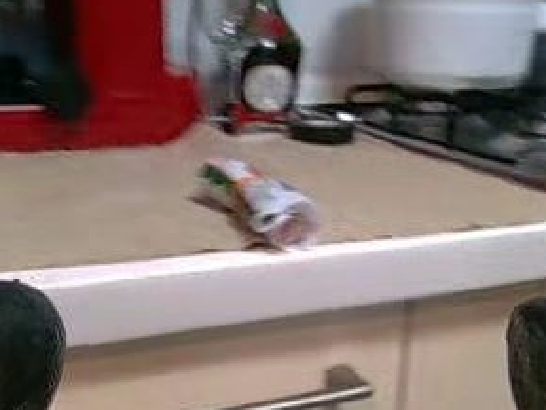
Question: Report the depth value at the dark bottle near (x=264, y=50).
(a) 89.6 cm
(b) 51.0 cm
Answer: a

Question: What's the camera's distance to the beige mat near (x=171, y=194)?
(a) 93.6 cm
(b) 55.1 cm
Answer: b

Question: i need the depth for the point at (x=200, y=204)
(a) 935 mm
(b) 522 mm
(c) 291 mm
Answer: b

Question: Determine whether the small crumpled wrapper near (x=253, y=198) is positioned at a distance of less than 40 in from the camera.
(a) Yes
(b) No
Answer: a

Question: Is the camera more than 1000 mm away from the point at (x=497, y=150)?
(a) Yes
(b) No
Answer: b

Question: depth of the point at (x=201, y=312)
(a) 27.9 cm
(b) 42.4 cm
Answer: b

